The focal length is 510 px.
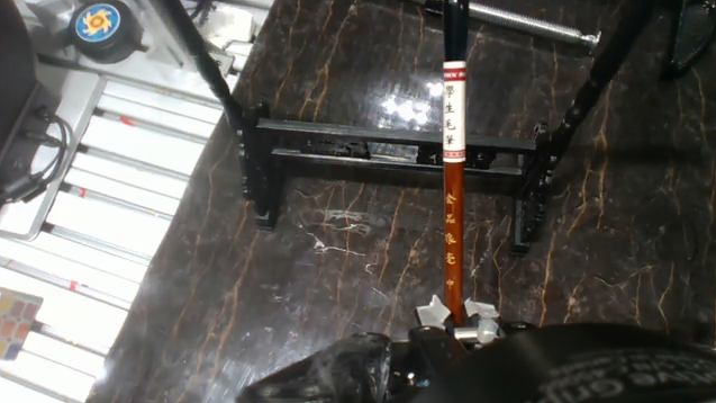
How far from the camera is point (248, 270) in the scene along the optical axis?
0.487 meters

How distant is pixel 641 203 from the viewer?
1.577 ft

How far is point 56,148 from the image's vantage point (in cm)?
54.0

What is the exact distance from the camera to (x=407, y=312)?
0.461m

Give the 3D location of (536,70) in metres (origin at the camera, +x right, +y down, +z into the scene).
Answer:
(0.191, -0.140, 0.542)

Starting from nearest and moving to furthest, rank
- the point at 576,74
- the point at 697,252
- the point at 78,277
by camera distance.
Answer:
the point at 697,252 → the point at 78,277 → the point at 576,74

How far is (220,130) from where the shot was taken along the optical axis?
0.543 m

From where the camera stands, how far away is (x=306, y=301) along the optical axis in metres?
0.472

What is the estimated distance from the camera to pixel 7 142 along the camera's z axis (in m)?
0.526

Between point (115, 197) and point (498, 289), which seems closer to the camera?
point (498, 289)

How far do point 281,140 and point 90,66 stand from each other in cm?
30.4

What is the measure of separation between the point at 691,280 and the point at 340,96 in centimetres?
38.0

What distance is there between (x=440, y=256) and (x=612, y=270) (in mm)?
155

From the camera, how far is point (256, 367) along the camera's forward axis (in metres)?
0.455

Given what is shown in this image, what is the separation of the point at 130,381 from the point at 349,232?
236mm

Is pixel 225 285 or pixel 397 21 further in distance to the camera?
pixel 397 21

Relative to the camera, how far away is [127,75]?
579 mm

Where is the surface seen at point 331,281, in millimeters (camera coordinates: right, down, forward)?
(-25, 75, 477)

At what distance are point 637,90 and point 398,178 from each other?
265mm

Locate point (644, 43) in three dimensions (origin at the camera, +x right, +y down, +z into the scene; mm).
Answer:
(307, -169, 543)

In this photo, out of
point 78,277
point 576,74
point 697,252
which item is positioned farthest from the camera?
point 576,74

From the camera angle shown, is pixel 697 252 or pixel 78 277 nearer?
pixel 697 252

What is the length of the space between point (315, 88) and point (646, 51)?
1.167 feet
